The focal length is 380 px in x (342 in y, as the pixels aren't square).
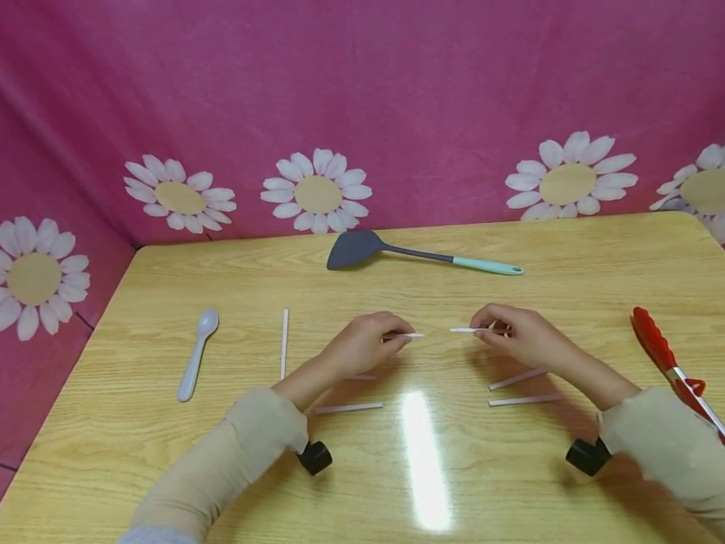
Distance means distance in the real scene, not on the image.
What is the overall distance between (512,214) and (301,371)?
47.9 centimetres

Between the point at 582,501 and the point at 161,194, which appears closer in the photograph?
the point at 582,501

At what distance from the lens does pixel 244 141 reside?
545 millimetres

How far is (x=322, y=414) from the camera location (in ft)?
1.57

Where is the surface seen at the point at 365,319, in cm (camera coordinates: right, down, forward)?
(0.3, 6.0, 42.6)

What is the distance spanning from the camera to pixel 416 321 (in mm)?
561

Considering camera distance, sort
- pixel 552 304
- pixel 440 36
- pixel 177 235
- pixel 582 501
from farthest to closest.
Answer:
pixel 177 235, pixel 552 304, pixel 440 36, pixel 582 501

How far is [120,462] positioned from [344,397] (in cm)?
29.7

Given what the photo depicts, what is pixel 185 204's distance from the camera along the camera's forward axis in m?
0.62

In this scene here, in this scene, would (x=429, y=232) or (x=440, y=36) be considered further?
(x=429, y=232)

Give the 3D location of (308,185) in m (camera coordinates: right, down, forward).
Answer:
(-0.091, -0.159, 0.623)

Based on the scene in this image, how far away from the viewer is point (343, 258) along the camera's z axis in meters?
0.65

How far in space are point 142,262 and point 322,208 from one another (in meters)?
0.36

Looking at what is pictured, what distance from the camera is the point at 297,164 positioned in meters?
0.59

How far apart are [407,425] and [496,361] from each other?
15.1 cm

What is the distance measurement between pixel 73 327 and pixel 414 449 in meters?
0.53

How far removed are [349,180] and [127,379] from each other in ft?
1.57

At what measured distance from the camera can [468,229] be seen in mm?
675

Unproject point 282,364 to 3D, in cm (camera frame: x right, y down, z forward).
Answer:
(-11.4, 14.5, 53.1)

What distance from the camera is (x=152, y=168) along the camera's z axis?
555mm

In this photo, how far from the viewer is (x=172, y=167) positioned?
0.55 meters

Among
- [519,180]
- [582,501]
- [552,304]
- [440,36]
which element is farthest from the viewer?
[519,180]
